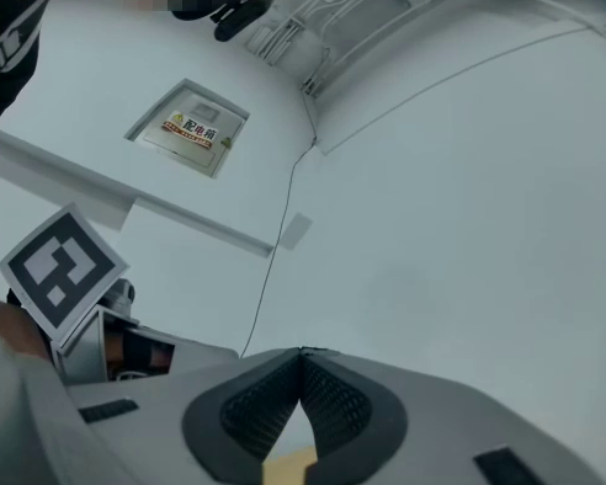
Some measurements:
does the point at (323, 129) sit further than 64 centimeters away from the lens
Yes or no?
yes
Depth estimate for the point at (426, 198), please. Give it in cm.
49.0 centimeters
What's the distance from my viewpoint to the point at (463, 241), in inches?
14.6 inches
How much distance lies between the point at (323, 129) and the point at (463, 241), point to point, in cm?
118.7 centimeters
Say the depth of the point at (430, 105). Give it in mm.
572 millimeters
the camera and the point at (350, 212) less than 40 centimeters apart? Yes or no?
no
